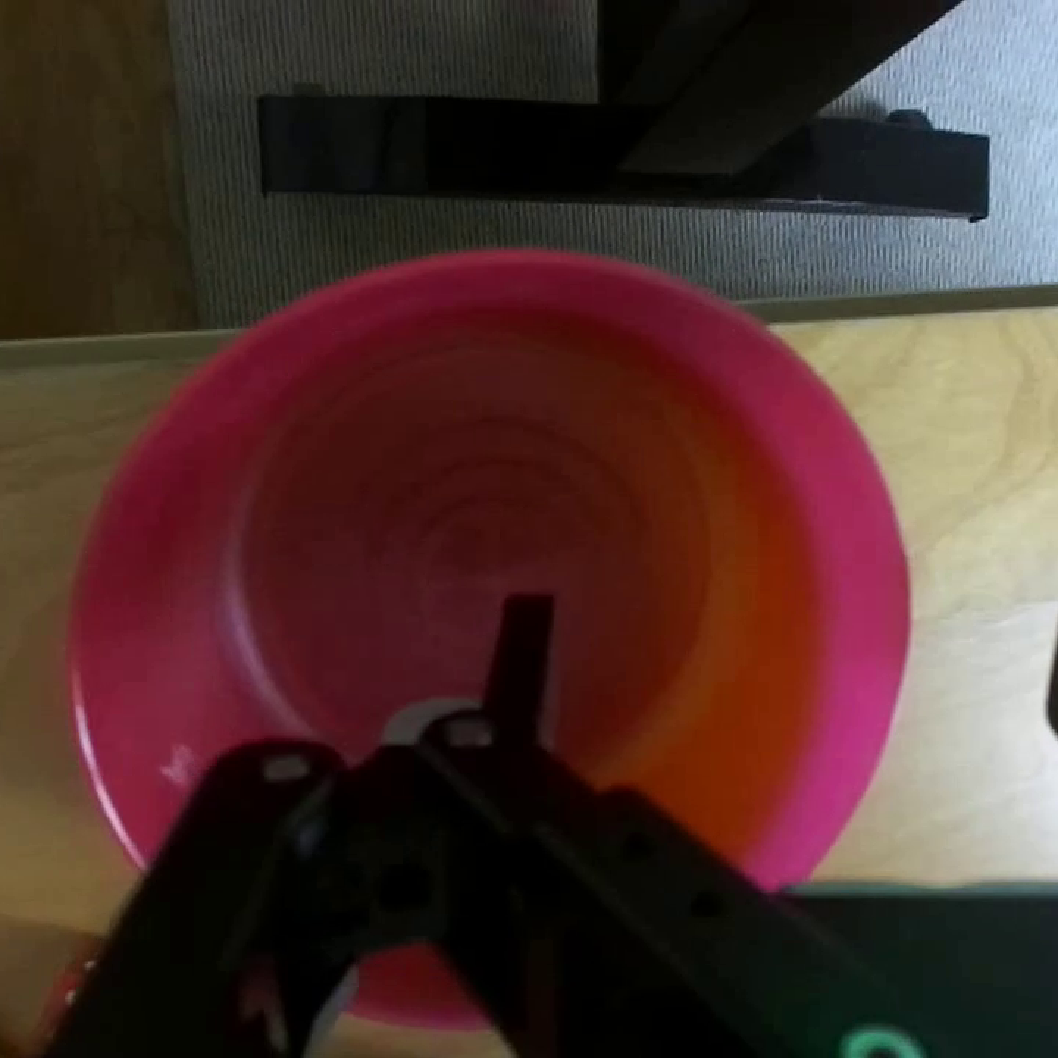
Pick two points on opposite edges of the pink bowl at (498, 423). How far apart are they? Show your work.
Actual size ≈ 11.8 cm
Opposite edges: (84, 550), (905, 577)
Apparent size = √((905 − 84)² + (577 − 550)²) = 821 px
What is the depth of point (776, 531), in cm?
17.6
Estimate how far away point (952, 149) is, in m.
0.93
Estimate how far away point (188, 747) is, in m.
0.17
